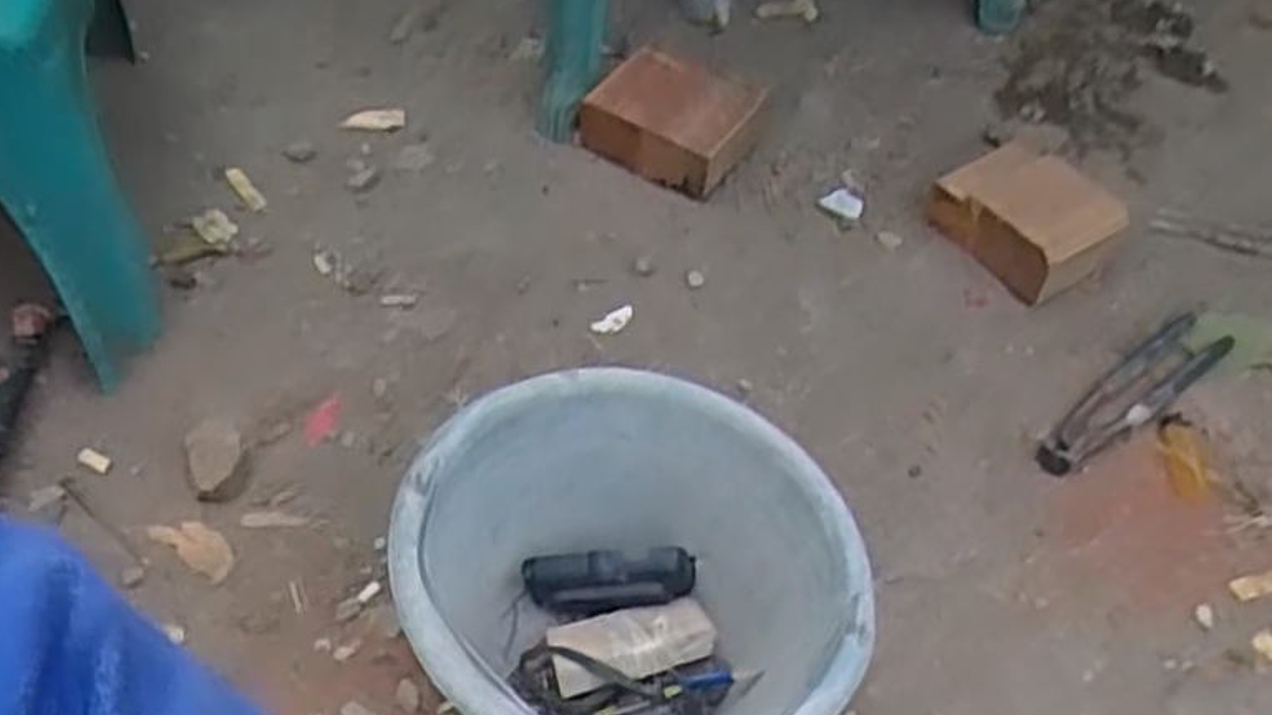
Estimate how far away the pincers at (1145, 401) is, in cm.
89.6
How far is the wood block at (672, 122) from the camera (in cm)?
106.1
